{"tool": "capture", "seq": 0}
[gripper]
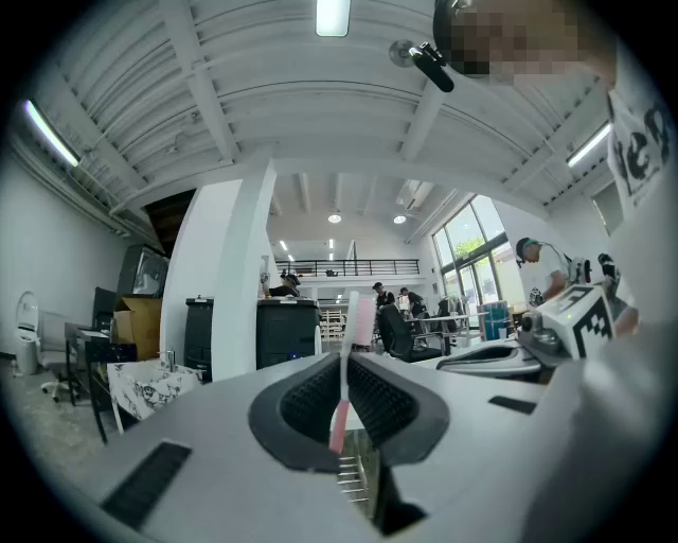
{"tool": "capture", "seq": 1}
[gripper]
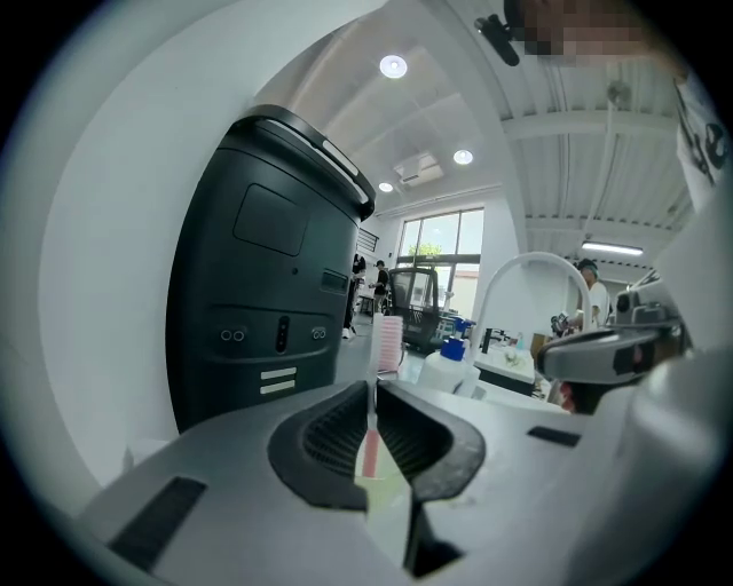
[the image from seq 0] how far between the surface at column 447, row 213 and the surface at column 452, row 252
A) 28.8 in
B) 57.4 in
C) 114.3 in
B
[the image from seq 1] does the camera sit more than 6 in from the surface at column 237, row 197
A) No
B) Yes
B
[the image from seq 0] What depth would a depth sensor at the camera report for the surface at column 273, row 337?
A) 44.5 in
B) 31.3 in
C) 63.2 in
A
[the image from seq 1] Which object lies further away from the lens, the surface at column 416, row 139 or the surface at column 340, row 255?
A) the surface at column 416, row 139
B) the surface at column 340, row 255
A
